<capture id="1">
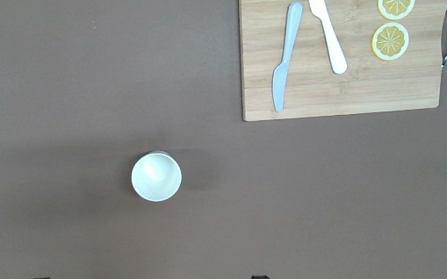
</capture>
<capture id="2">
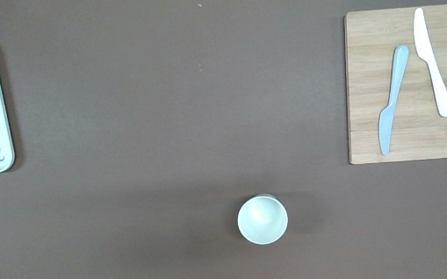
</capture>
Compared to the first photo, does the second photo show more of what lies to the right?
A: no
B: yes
A: no
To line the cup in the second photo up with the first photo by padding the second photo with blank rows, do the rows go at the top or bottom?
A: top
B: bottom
B: bottom
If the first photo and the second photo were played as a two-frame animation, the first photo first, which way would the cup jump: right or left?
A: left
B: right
B: right
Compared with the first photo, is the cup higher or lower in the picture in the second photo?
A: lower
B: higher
A: lower
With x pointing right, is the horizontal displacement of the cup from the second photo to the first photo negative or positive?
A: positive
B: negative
B: negative
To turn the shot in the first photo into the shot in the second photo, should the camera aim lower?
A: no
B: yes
A: no
